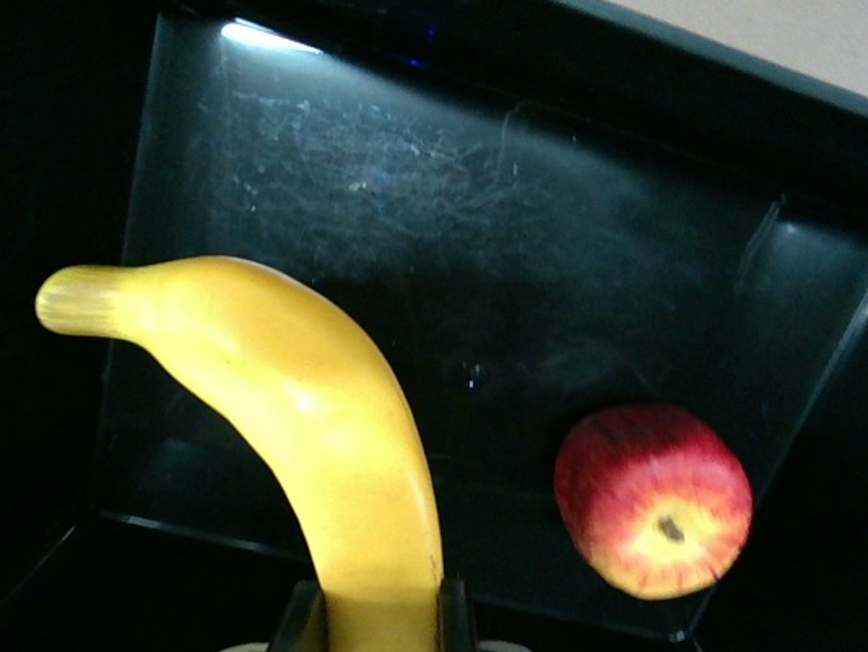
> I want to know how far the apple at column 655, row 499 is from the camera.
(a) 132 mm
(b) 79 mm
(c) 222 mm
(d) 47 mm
c
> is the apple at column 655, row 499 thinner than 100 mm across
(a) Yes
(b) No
a
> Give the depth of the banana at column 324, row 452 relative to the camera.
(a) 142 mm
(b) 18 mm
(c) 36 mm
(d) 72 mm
a
